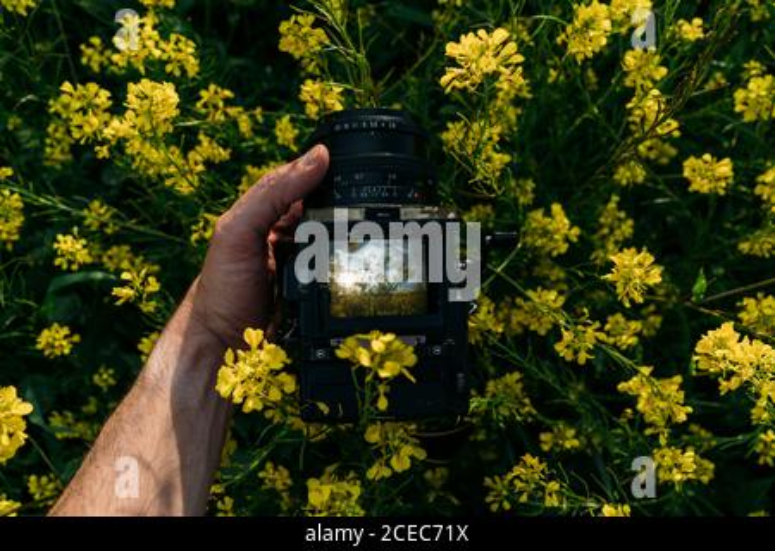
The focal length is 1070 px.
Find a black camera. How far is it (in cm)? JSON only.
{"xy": [379, 271], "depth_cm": 60.6}
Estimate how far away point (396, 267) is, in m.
0.607
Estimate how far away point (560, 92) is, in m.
0.786
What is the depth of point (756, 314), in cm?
70.2
